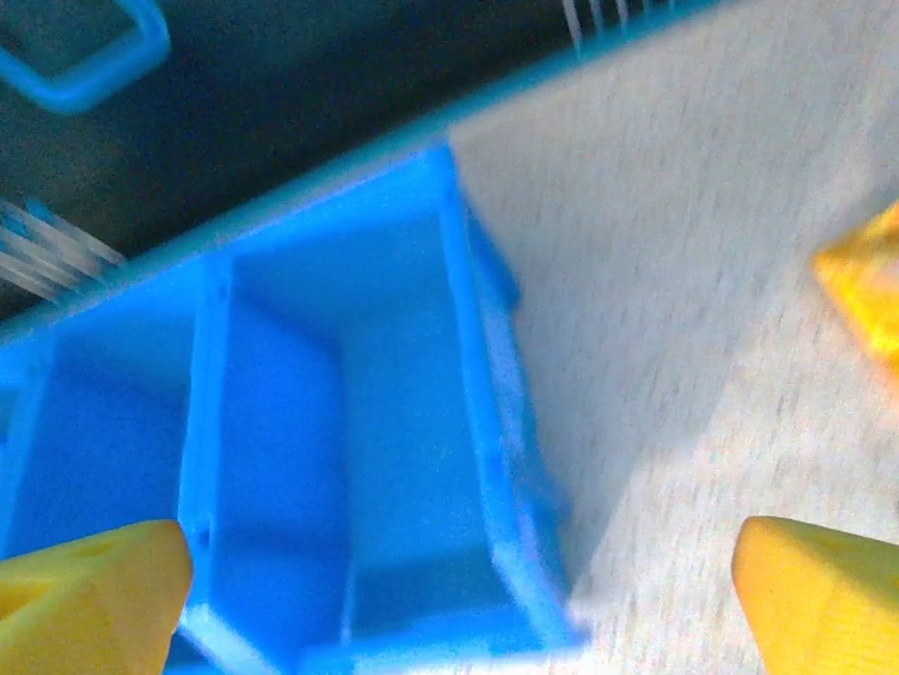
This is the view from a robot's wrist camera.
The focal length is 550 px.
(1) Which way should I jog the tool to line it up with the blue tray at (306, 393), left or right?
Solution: left
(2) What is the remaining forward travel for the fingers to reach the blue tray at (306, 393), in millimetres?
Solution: roughly 224 millimeters
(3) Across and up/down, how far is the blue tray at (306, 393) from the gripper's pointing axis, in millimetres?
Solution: left: 92 millimeters and down: 107 millimeters
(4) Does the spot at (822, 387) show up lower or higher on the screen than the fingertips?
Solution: higher
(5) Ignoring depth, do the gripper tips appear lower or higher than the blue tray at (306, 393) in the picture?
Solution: lower
